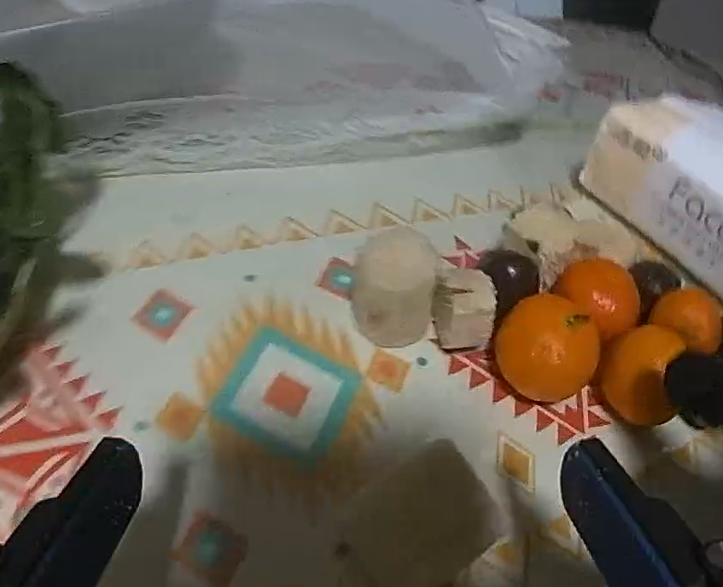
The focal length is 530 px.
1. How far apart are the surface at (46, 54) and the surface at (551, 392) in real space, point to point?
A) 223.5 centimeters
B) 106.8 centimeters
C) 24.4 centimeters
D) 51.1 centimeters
C
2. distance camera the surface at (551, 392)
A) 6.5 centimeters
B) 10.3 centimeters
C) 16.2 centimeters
C
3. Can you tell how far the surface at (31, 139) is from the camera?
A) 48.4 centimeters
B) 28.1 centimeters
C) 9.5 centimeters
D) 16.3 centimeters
D
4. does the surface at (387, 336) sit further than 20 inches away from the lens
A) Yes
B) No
B
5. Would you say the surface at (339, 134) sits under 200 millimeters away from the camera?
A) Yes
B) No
B
